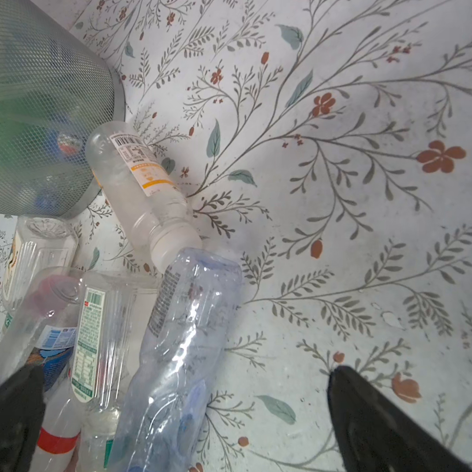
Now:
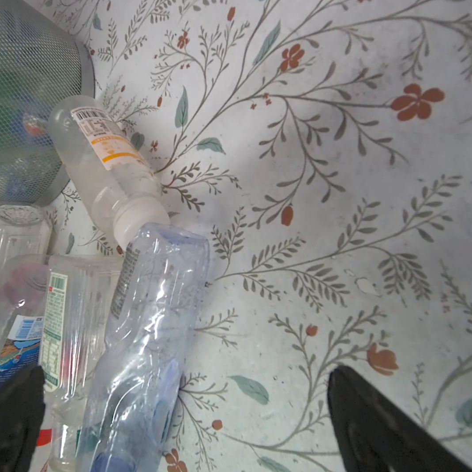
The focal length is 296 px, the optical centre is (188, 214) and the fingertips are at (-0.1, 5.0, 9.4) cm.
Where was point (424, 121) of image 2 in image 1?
[447, 175]
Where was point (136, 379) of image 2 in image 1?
[172, 394]
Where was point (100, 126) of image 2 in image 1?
[138, 152]
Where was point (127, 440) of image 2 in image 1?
[161, 452]
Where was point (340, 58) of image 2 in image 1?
[369, 110]
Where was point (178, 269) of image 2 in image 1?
[208, 291]
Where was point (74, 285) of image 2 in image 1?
[109, 301]
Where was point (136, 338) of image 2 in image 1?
[174, 356]
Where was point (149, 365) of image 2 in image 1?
[184, 381]
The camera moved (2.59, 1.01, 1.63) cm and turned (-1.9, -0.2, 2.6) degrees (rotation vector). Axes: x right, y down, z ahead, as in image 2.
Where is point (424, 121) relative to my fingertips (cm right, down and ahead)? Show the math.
Match in image 1: (447, 175)
Lens distortion: small, but non-square pixels can throw off triangulation
Depth: about 14.0 cm
Right of the camera: about 11.2 cm
Down from the camera: about -4.1 cm
Offset = (right, down, depth) - fingertips = (11.2, -4.1, 14.0) - (-0.1, 5.0, 9.4) = (11.3, -9.1, 4.6) cm
If I closed now, would that point be between the fingertips? no
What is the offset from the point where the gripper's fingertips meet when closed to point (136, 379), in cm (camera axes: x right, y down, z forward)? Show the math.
Match in image 1: (172, 394)
Lens distortion: small
Corrected for the turn = (172, 394) rotated by (1.9, 0.2, -2.6) degrees = (181, 381)
Disparity in x = 181 - 136 = 45 px
Pixels from centre = 181 - 188 = -7 px
Depth = (focal length * move right - pixels from centre * move ahead) / disparity = (296 * 2.59 - (-7) * 1.63) / 45 = (766.64 - (-11.41)) / 45 = 778.05 / 45 = 17.3 cm
Right of the camera: about -3.1 cm
Down from the camera: about 9.0 cm
Offset = (right, down, depth) - fingertips = (-3.1, 9.0, 17.3) - (-0.1, 5.0, 9.4) = (-3.0, 4.0, 7.9) cm
If I closed now, would that point be between the fingertips? no
